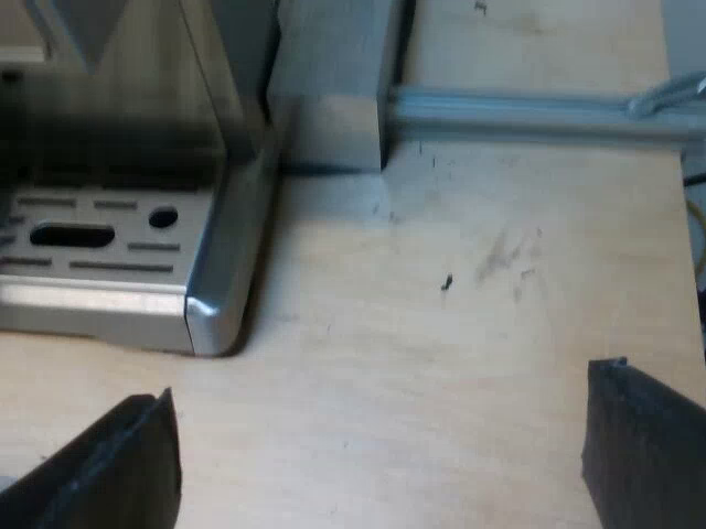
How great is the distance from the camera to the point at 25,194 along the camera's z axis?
460 millimetres

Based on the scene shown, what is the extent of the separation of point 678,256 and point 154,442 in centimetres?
44.4

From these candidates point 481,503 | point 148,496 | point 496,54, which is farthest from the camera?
point 496,54

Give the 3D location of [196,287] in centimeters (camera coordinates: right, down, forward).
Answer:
(-10.1, 0.6, 41.1)

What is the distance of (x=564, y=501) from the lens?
38.4 centimetres

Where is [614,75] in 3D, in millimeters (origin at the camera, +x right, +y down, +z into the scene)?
(206, -165, 556)

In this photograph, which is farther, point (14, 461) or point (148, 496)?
point (14, 461)

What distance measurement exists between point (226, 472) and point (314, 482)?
5.4 cm

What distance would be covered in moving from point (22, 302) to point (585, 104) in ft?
1.37

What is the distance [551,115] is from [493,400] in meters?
0.23

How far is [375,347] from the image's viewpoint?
443mm

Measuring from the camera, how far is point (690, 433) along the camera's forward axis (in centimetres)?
8.3

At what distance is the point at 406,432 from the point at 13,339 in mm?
276

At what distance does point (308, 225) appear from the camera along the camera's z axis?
50.0cm

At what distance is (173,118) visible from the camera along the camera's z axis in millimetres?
451

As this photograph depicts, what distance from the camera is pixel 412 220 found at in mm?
496

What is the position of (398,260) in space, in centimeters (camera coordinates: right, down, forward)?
(2.6, -1.1, 47.8)

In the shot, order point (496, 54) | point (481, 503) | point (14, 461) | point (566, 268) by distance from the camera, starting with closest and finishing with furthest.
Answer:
point (481, 503) → point (14, 461) → point (566, 268) → point (496, 54)

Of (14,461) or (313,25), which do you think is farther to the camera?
(313,25)

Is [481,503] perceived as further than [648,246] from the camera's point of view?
No

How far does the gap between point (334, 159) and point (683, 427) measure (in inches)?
17.58

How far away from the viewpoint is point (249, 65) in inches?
17.49

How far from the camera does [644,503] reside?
93 millimetres
